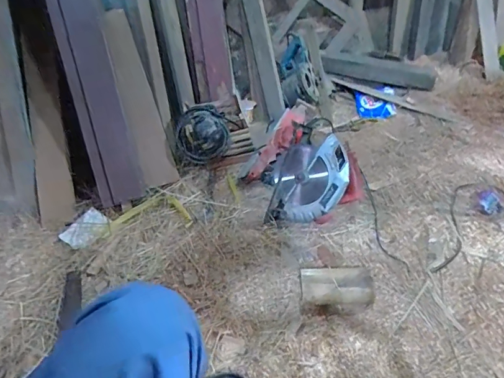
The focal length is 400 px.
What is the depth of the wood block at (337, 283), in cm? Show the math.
Endpoints: (301, 286), (373, 285)
Actual span ≈ 16.8 cm
Apparent span = √((373 − 301)² + (286 − 285)²) = 72 px
Depth = focal length × actual span ÷ apparent span = 400 × 16.8 ÷ 72 = 93.3 cm
